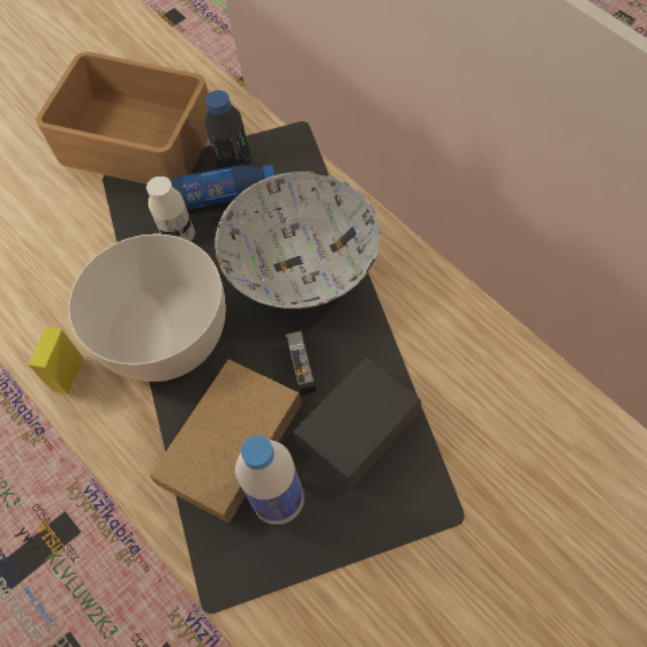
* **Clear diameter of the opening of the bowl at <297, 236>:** 20 cm
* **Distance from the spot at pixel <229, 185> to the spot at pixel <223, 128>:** 7 cm
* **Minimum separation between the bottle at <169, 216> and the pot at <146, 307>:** 4 cm
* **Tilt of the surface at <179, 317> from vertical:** 90°
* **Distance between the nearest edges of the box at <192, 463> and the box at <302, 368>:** 1 cm
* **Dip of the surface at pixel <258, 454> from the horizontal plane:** 1°
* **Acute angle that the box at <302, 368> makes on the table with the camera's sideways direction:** 77°
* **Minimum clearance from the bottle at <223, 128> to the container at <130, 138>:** 3 cm
